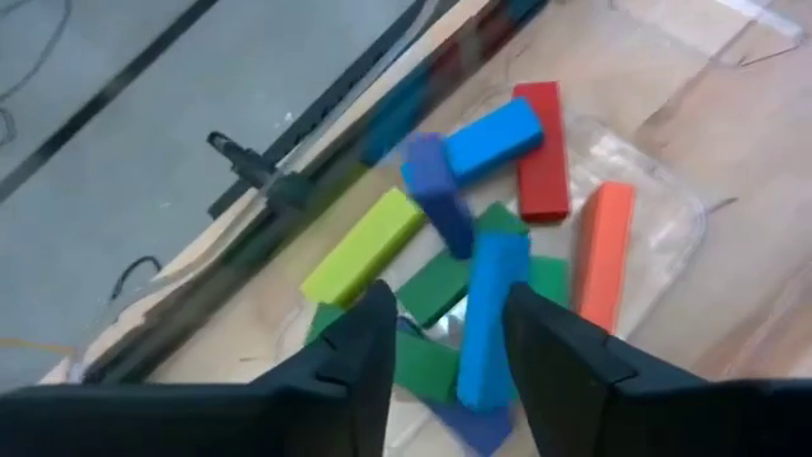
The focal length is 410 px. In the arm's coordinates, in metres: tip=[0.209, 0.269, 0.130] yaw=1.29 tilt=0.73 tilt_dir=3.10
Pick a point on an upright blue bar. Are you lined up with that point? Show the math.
Upright blue bar: pixel (489, 316)
Where the gripper would land if lowered vertically: (470, 335)
Error right in the image ≈ 0.009 m
Error up in the image ≈ 0.008 m
Image right, in the arm's axes = (cos(yaw), sin(yaw)) = (cos(1.29), sin(1.29)) = (0.277, 0.961)
Image up, in the arm's axes = (-sin(yaw), cos(yaw)) = (-0.961, 0.277)
Move = error right × image right + error up × image up = 0.009 × (0.277, 0.961) + 0.008 × (-0.961, 0.277) = (-0.005, 0.011) m
Target = tip + move = (0.209, 0.269) + (-0.005, 0.011) = (0.204, 0.280) m
Distance to move = √((-0.005)² + 0.011²) = 0.012 m
Lined up (within 0.02 m)? 0.012 < 0.02, so yes
